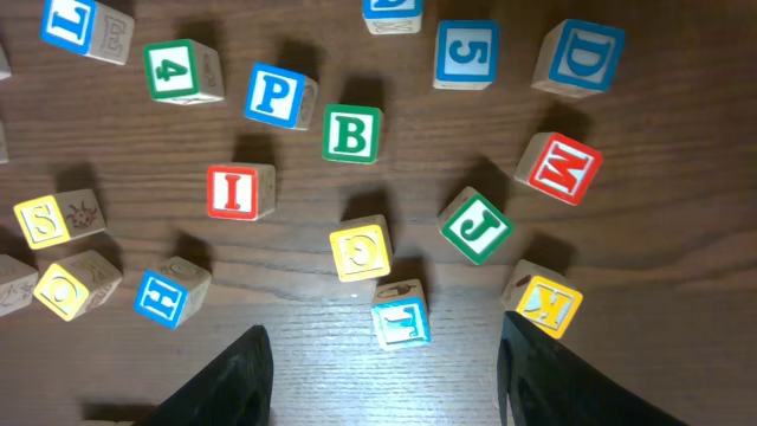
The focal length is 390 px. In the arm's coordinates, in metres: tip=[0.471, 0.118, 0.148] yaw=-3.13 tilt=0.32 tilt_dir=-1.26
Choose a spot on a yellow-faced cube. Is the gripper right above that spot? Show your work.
Yellow-faced cube: at (361, 244)
Spot straight below the gripper: (399, 236)
Gap right in the picture: about -0.021 m
Gap up in the picture: about 0.000 m
Picture right, in the arm's axes = (cos(yaw), sin(yaw)) = (cos(-3.13), sin(-3.13)) = (-1.000, -0.012)
Picture up, in the arm's axes = (-sin(yaw), cos(yaw)) = (0.012, -1.000)
Move = gap right * picture right + gap up * picture up = -0.021 * (-1.000, -0.012) + 0.000 * (0.012, -1.000) = (0.021, 0.000) m
Goal = tip + move = (0.471, 0.118) + (0.021, 0.000) = (0.492, 0.118) m
Length of the move = sqrt(0.021^2 + 0.000^2) = 0.021 m
Lined up (within 0.02 m)? 0.021 >= 0.02, so no
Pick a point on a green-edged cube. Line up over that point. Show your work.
Green-edged cube: at (350, 122)
Spot straight below the gripper: (399, 236)
Gap right in the picture: about -0.026 m
Gap up in the picture: about 0.068 m
Picture right, in the arm's axes = (cos(yaw), sin(yaw)) = (cos(-3.13), sin(-3.13)) = (-1.000, -0.012)
Picture up, in the arm's axes = (-sin(yaw), cos(yaw)) = (0.012, -1.000)
Move = gap right * picture right + gap up * picture up = -0.026 * (-1.000, -0.012) + 0.068 * (0.012, -1.000) = (0.027, -0.068) m
Goal = tip + move = (0.471, 0.118) + (0.027, -0.068) = (0.498, 0.050) m
Length of the move = sqrt(0.027^2 + (-0.068)^2) = 0.073 m
Lined up before the move (within 0.02 m)? 0.073 >= 0.02, so no
